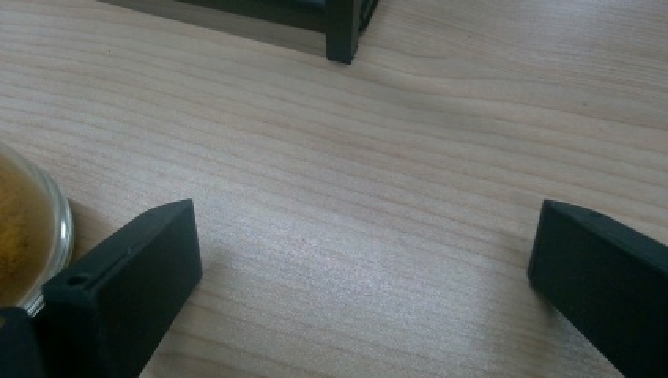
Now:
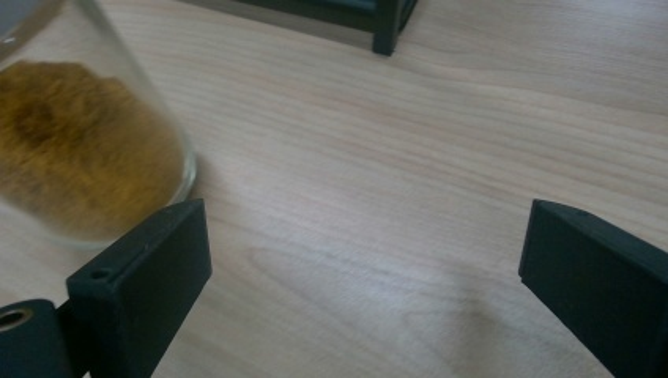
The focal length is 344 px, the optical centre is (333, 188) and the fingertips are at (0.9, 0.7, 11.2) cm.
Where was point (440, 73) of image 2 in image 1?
[414, 84]
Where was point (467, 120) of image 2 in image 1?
[452, 147]
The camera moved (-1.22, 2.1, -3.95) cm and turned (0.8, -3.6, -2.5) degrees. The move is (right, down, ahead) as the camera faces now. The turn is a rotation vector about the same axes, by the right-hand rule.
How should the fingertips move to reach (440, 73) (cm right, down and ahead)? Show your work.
In image 1: (414, 84)
Lens distortion: small
Without the rotation = (414, 84) rotated by (-0.8, 3.6, 2.5) degrees = (441, 92)
Parallax in y = 92 - 73 = 19 px
Pixels from centre = 92 - 188 = -96 px
Depth = (focal length * move down - pixels from centre * move ahead) / parallax = (344 * 2.1 - (-96) * (-3.95)) / 19 = (722.4 - 379.2) / 19 = 343.2 / 19 = 18.1 cm
Right of the camera = (x - centre x) * depth / focal length = (440 - 333) * 18.1 / 344 = 5.6 cm
Down from the camera = (y - centre y) * depth / focal length = (73 - 188) * 18.1 / 344 = -6.1 cm
Offset = (right, down, depth) - fingertips = (5.6, -6.1, 18.1) - (0.9, 0.7, 11.2) = (4.7, -6.8, 6.9) cm
Is that point where the fingertips would close? no
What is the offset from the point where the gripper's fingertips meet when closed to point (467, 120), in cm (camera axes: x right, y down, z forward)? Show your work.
In image 1: (452, 147)
Lens distortion: small
Without the rotation = (452, 147) rotated by (-0.8, 3.6, 2.5) degrees = (478, 157)
Parallax in y = 157 - 120 = 37 px
Pixels from centre = 157 - 188 = -31 px
Depth = (focal length * move down - pixels from centre * move ahead) / parallax = (344 * 2.1 - (-31) * (-3.95)) / 37 = (722.4 - 122.45) / 37 = 599.95 / 37 = 16.2 cm
Right of the camera = (x - centre x) * depth / focal length = (467 - 333) * 16.2 / 344 = 6.3 cm
Down from the camera = (y - centre y) * depth / focal length = (120 - 188) * 16.2 / 344 = -3.2 cm
Offset = (right, down, depth) - fingertips = (6.3, -3.2, 16.2) - (0.9, 0.7, 11.2) = (5.4, -3.9, 5.0) cm
Is that point where the fingertips would close? no
